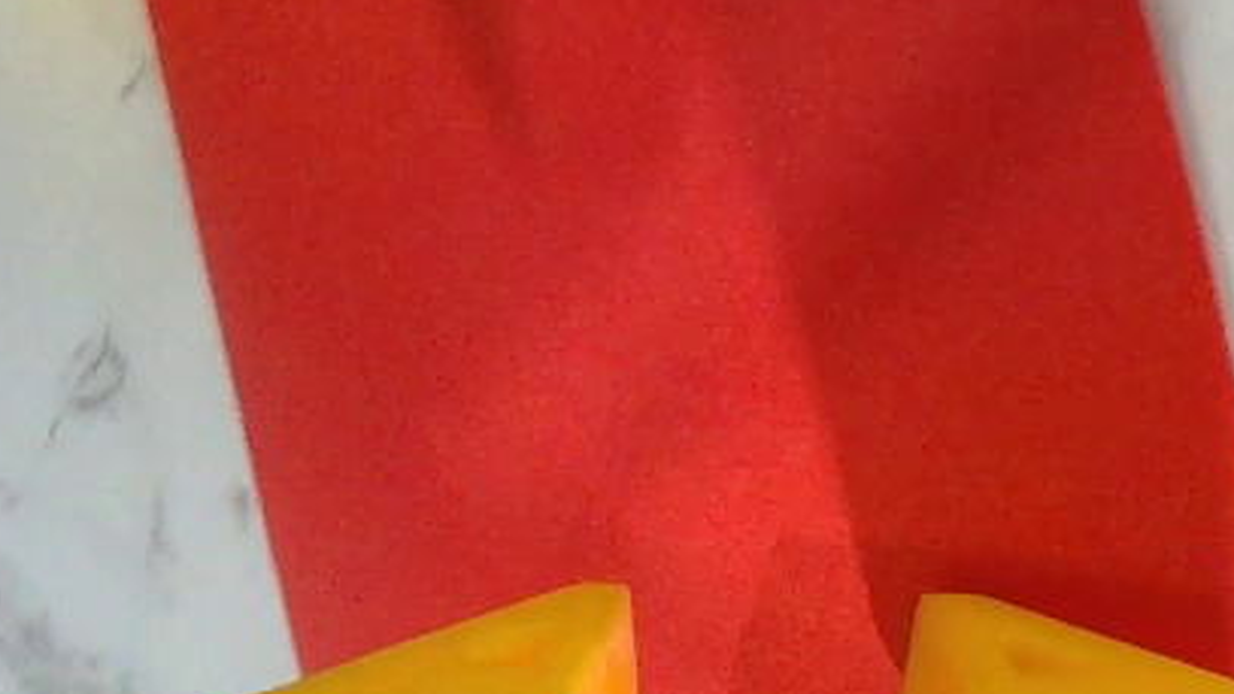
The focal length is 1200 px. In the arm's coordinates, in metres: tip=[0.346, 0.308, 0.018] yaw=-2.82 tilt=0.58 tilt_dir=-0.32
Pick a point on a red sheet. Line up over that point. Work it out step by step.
Red sheet: pixel (686, 159)
Going straight down, the gripper lands at: (815, 623)
Error right in the picture ≈ -0.011 m
Error up in the picture ≈ 0.037 m
Picture right, in the arm's axes = (cos(yaw), sin(yaw)) = (cos(-2.82), sin(-2.82)) = (-0.949, -0.316)
Picture up, in the arm's axes = (-sin(yaw), cos(yaw)) = (0.316, -0.949)
Move = error right · picture right + error up · picture up = -0.011 · (-0.949, -0.316) + 0.037 · (0.316, -0.949) = (0.022, -0.032) m
Target = tip + move = (0.346, 0.308) + (0.022, -0.032) = (0.368, 0.276) m
Length of the move = √(0.022² + (-0.032)²) = 0.039 m
Lined up before moving (within 0.02 m)? 0.039 ≥ 0.02, so no
